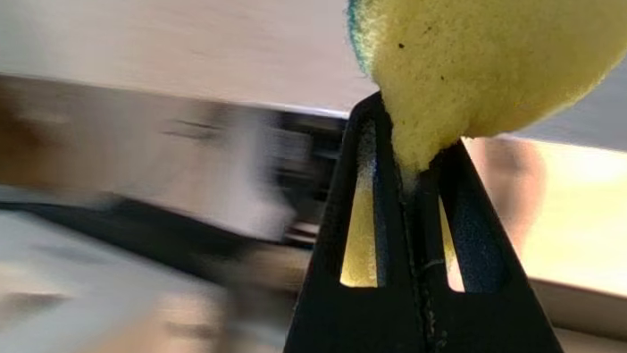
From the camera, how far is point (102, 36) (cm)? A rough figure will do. ~28 cm
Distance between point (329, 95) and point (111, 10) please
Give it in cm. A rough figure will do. ~11 cm
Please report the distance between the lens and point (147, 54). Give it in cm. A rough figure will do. ~27 cm
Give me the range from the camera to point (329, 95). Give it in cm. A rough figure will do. ~25 cm
